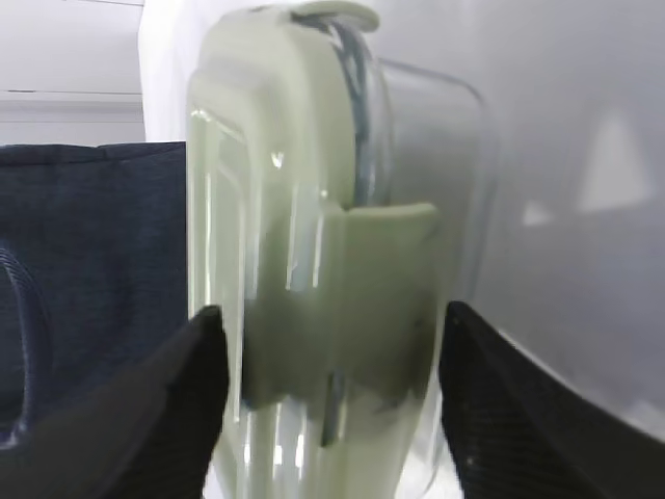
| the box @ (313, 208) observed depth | 3 inches |
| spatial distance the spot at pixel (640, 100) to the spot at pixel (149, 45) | 29 inches |
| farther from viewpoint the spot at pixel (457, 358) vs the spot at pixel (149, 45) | the spot at pixel (149, 45) |
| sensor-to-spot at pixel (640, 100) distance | 4 inches |
